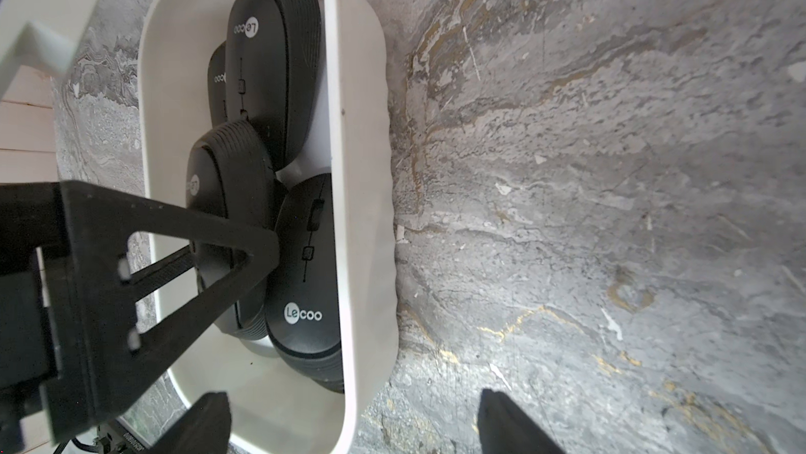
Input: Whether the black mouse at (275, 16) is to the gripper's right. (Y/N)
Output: N.
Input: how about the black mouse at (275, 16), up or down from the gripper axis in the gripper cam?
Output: up
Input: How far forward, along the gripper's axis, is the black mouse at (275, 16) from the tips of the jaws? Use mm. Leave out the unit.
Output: 119
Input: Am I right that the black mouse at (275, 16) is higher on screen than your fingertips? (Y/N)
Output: Y.
